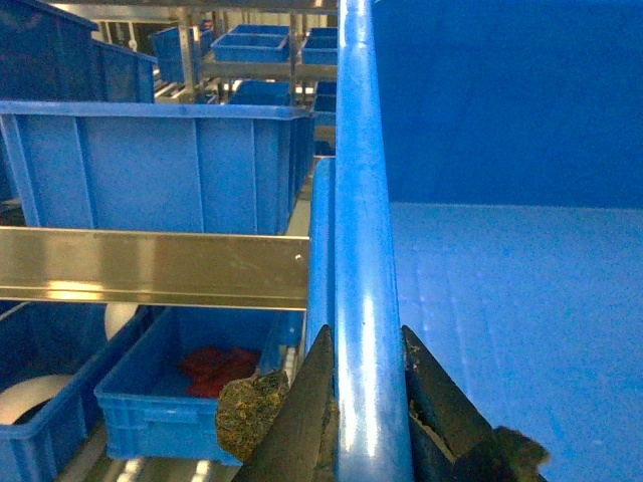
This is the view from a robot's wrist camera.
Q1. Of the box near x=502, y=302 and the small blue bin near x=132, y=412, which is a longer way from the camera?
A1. Probably the small blue bin.

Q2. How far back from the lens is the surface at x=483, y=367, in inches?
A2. Its depth is about 9.7 in.

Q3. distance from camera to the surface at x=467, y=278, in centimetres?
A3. Looks like 28.2 cm.

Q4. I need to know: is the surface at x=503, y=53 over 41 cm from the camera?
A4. no

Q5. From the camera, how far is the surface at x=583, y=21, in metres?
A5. About 0.201 m.

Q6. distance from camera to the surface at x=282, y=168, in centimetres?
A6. It's 47.1 cm away.

